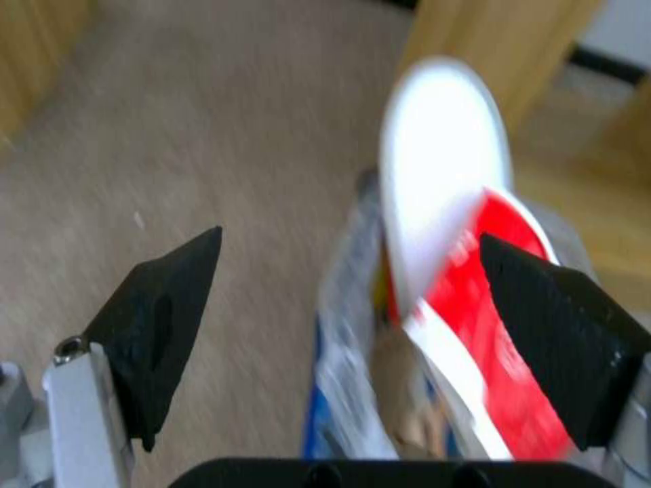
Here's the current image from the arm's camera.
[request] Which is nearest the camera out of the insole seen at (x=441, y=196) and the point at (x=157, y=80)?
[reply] the insole seen at (x=441, y=196)
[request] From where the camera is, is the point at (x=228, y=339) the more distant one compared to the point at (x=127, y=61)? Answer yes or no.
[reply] no
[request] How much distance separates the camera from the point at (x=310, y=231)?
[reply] approx. 59.6 cm
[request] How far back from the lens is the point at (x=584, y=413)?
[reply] approx. 7.7 cm
